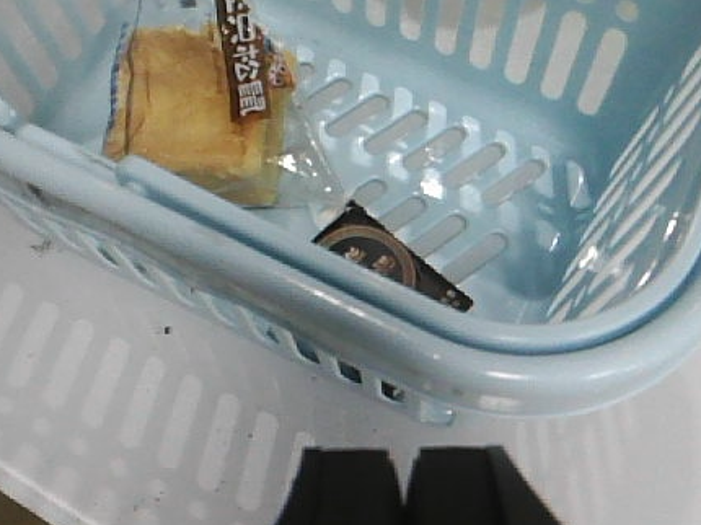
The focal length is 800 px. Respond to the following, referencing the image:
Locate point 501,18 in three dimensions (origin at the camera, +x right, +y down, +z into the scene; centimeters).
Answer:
(6.9, -11.0, 36.7)

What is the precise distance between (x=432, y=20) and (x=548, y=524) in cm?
33.6

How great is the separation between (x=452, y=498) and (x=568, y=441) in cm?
26.7

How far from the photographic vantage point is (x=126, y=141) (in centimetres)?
36.0

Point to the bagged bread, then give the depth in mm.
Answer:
(201, 106), 363 mm

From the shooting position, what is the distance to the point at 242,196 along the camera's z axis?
367 mm

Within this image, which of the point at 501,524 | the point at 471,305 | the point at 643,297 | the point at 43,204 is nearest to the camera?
the point at 501,524

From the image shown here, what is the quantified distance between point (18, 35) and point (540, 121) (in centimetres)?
24.7

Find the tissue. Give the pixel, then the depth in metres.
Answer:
(392, 258), 0.355 metres

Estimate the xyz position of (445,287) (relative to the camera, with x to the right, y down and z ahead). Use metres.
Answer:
(0.042, 0.011, 0.349)

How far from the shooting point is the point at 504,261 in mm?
381

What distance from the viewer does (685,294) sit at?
6.98 inches

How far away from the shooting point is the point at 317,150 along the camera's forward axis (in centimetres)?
41.0

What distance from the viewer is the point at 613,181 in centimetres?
35.8

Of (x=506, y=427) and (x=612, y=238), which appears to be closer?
(x=612, y=238)

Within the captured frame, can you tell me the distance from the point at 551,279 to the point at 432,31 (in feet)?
0.440

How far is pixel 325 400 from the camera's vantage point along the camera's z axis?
0.358 meters

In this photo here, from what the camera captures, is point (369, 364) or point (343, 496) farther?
point (369, 364)

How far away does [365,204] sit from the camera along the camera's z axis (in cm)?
39.5

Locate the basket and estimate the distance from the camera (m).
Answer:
(656,344), 0.171 m
